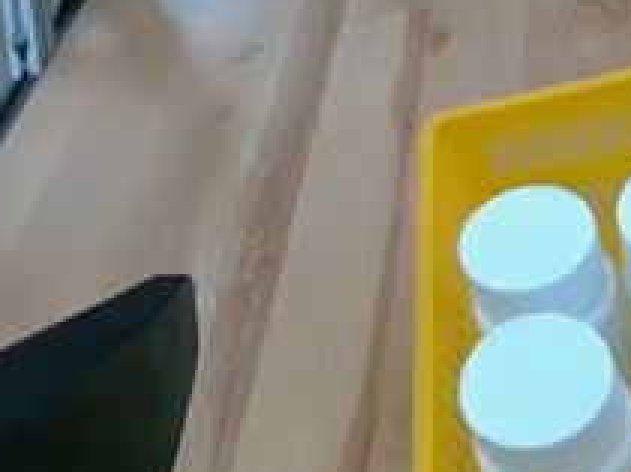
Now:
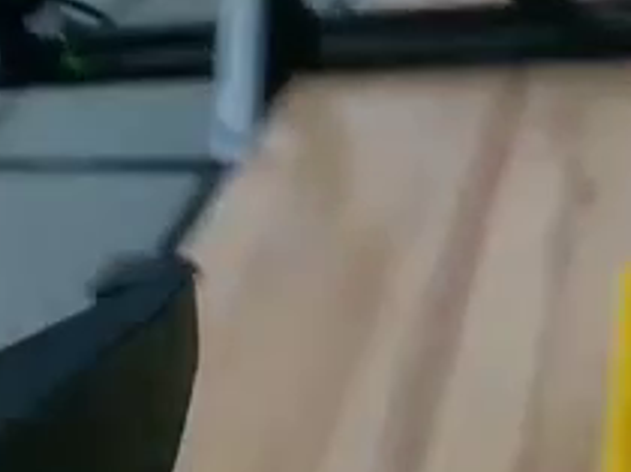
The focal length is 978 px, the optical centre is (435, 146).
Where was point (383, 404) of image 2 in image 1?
hidden
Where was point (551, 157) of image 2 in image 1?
[394, 3]
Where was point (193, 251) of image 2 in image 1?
out of view
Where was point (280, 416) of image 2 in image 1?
hidden
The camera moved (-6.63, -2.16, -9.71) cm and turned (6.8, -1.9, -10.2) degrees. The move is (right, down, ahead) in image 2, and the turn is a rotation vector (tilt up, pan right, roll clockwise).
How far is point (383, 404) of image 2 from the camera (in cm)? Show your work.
In image 1: hidden, so can't triangulate
Depth by eye ≈ 44.9 cm
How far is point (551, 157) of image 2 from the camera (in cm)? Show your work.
In image 1: (394, 3)
Lens distortion: small
Without the rotation = (394, 3) rotated by (-6.8, 1.9, 10.2) degrees = (442, 117)
Shift in x = 442 - 551 = -109 px
Pixels from centre = 442 - 435 = 7 px
Depth = (focal length * move right - pixels from centre * move ahead) / shift = (978 * (-6.63) - 7 * (-9.71)) / (-109) = (-6484.14 - (-67.97)) / (-109) = -6416.17 / (-109) = 58.9 cm
